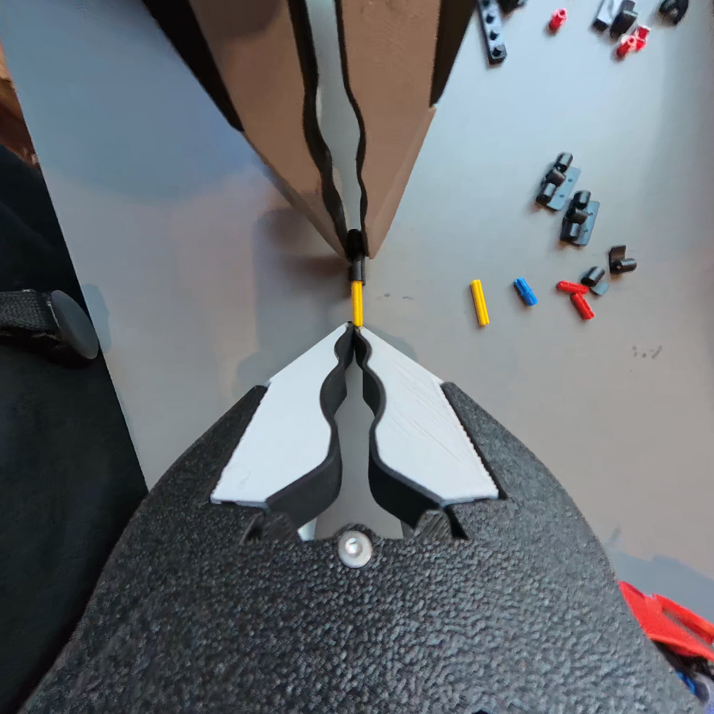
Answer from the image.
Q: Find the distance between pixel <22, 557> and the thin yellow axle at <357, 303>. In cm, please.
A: 15.9cm.
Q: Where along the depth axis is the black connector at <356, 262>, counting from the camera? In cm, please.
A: 14.0cm.
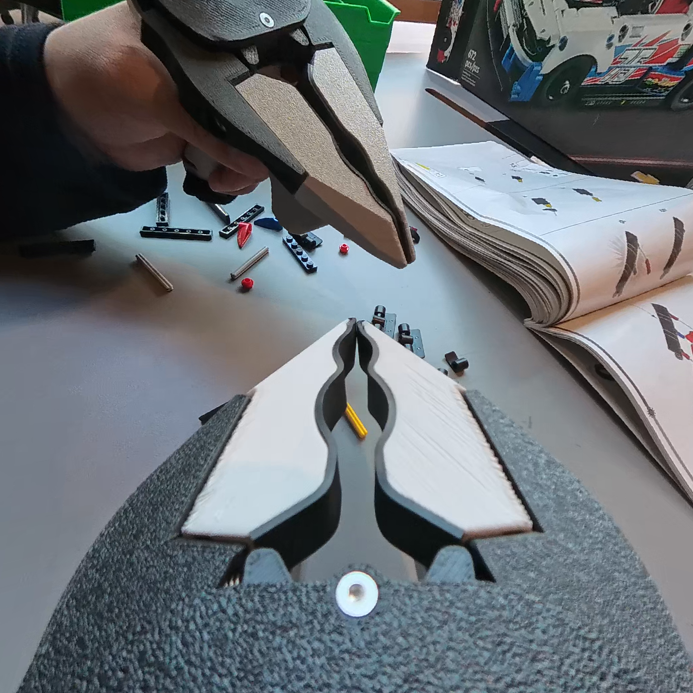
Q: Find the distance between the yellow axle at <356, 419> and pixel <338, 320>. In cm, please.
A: 7.6cm.
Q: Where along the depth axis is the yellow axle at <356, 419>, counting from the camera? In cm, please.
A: 19.2cm.
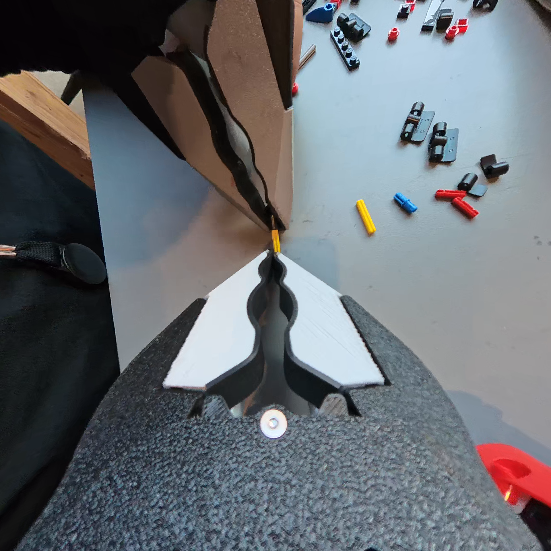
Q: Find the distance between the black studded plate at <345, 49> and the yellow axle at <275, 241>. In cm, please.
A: 16.2cm.
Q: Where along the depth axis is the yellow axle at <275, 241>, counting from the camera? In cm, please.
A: 14.9cm.
